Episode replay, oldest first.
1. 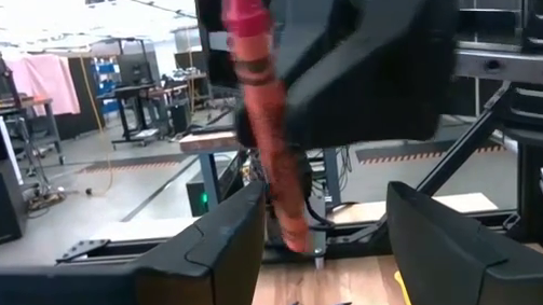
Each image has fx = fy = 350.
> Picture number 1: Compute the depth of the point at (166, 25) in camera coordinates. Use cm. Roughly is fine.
518 cm
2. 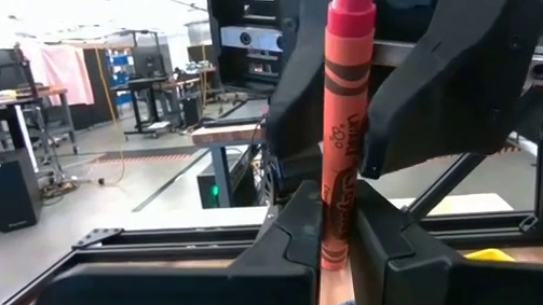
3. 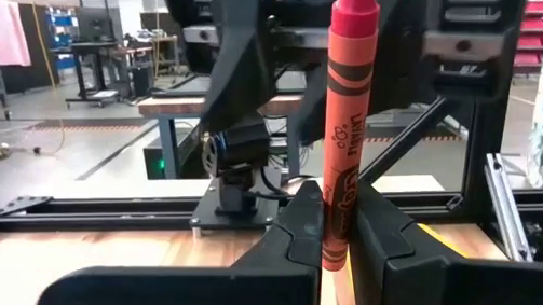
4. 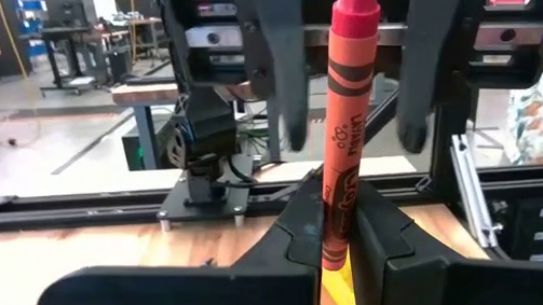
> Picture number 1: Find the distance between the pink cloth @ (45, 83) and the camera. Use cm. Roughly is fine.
487 cm
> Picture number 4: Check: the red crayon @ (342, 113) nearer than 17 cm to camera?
Yes
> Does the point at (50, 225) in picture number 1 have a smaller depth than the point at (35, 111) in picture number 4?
Yes
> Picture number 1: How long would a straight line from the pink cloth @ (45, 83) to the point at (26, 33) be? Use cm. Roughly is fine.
69 cm
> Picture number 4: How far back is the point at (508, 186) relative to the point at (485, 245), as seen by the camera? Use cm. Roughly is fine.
9 cm
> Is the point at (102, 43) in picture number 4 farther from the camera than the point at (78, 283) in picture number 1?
Yes
